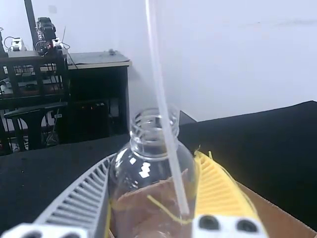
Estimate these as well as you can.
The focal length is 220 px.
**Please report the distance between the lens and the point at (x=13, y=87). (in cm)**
The point at (x=13, y=87) sits about 101.3cm away.

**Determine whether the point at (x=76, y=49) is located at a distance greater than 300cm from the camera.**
Nope

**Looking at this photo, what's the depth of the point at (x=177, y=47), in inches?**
Roughly 60.0in from the viewpoint.

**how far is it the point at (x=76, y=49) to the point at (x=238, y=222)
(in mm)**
Just about 1816mm.

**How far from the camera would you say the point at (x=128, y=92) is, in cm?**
Estimated at 187.9cm.

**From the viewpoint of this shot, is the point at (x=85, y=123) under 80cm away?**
Nope

